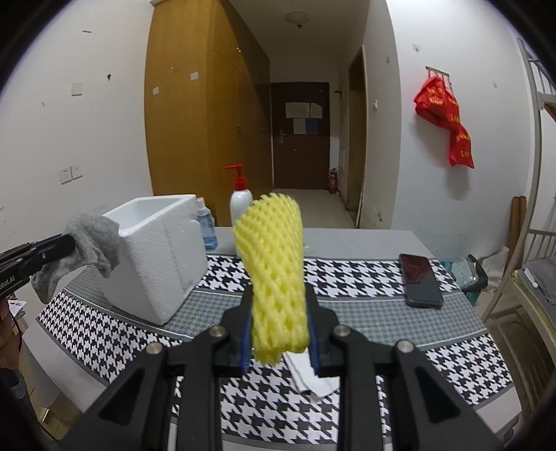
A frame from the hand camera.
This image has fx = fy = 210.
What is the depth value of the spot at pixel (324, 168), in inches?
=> 146.5
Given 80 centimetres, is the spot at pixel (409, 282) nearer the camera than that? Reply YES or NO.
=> YES
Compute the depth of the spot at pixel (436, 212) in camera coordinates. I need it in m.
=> 1.195
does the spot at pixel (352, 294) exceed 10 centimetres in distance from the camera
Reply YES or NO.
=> YES
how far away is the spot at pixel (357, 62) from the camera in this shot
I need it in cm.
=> 164.4
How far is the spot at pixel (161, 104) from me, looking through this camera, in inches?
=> 47.9
